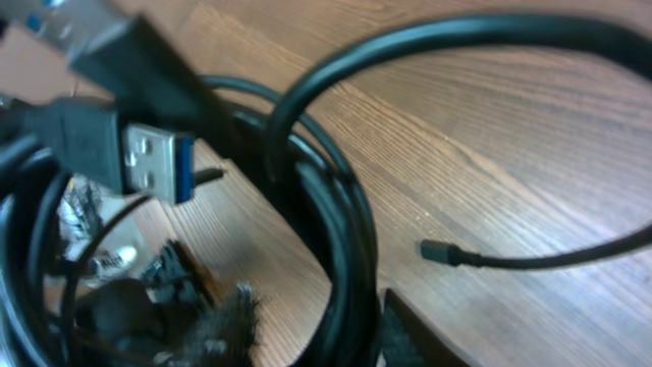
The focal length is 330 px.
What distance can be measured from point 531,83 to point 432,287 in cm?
23.9

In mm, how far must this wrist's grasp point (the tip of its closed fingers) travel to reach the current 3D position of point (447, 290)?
279

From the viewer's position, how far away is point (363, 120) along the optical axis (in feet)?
1.437

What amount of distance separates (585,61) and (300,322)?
16.48 inches

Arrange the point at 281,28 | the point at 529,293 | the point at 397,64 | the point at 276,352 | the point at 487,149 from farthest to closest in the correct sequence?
the point at 281,28
the point at 397,64
the point at 276,352
the point at 487,149
the point at 529,293

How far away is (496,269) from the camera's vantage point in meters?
0.316

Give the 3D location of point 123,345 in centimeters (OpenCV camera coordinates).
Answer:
(-20.0, 16.4, 32.9)

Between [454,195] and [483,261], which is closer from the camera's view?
[483,261]

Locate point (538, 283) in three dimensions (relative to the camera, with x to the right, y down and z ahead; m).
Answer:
(0.195, 0.093, 0.296)

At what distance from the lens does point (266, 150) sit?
0.086 m

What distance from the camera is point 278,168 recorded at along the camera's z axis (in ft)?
0.292

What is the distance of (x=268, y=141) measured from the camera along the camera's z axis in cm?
8.5

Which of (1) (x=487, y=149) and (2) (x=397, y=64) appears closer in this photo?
(1) (x=487, y=149)

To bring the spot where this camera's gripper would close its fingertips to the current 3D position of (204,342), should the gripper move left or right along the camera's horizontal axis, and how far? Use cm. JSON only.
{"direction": "left", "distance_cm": 2.2}

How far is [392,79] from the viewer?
43.2cm

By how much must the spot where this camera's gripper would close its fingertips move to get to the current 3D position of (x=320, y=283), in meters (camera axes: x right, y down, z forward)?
(-0.003, 0.090, 0.309)

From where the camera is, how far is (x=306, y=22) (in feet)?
1.794

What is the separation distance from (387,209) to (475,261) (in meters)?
0.108

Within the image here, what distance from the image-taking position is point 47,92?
0.697 meters

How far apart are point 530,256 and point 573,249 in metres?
0.034

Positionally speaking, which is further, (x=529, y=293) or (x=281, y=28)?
(x=281, y=28)

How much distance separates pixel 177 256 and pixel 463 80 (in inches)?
18.69

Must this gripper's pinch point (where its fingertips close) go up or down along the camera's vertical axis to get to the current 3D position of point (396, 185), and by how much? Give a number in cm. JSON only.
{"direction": "up", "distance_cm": 3.1}

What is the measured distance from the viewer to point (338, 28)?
506 mm

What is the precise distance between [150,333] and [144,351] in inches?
0.71

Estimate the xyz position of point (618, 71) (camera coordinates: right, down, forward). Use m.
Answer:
(0.280, -0.104, 0.310)

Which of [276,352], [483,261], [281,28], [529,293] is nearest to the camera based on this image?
[529,293]
